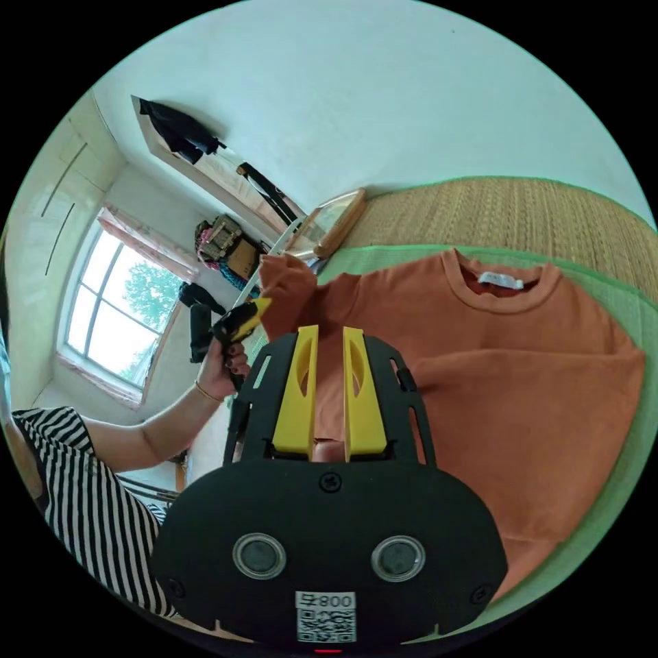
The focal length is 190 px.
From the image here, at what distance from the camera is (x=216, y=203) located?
159.9cm

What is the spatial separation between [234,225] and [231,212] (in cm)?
20.5

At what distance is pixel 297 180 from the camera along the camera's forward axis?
2.548 ft

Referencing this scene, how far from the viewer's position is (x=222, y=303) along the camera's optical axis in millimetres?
2731

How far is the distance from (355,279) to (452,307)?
0.24 m

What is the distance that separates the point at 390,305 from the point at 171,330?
3.43 meters

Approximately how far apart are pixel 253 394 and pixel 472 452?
26.2cm

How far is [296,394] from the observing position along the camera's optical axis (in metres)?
0.08

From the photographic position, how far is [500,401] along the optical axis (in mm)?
180

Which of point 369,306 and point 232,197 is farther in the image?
point 232,197

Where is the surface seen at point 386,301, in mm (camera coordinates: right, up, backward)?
(109, 65, -379)

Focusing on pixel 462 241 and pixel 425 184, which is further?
pixel 425 184

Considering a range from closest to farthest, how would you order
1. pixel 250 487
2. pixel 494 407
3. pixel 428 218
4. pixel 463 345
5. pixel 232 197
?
pixel 250 487
pixel 494 407
pixel 463 345
pixel 428 218
pixel 232 197

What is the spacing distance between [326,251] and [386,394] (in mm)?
618

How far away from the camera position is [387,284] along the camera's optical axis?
1.278 feet

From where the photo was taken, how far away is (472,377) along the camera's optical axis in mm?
219

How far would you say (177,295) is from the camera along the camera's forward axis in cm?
247.6

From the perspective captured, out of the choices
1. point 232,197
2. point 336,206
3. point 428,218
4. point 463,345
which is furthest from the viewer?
point 232,197

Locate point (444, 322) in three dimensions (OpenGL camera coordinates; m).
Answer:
(0.179, 0.019, -0.279)

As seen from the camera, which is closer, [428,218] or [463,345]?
[463,345]

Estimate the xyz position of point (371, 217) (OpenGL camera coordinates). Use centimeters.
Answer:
(13.1, 39.5, -57.9)

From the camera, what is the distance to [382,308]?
1.243 ft

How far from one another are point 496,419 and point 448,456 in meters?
0.08
